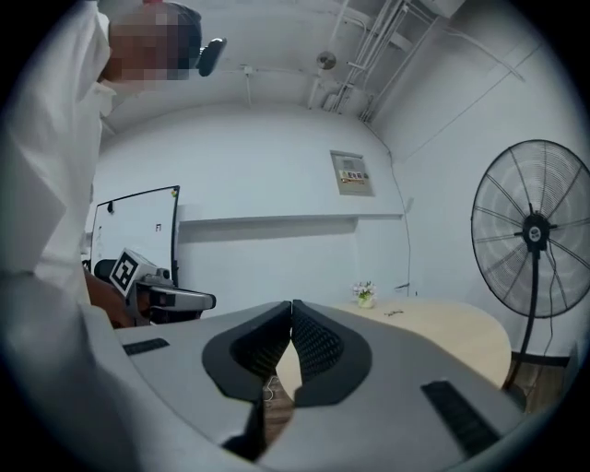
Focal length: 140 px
Q1. How far is the point at (320, 107) from me, looking through this camera?
A1. Roughly 1.54 meters from the viewpoint.

Q2. Find the distance between the point at (380, 158) and the camera.
A2. Estimated at 1.50 meters.

Q3. What's the extra depth of the point at (396, 204) beyond the point at (353, 300)?
A3. 0.41 meters more distance.

Q4. Of the point at (210, 218) and the point at (384, 180), which one is farther from the camera?
A4. The point at (384, 180) is farther.

Q5. Estimate the camera's range to the point at (249, 138).
A5. It's about 1.25 meters away.

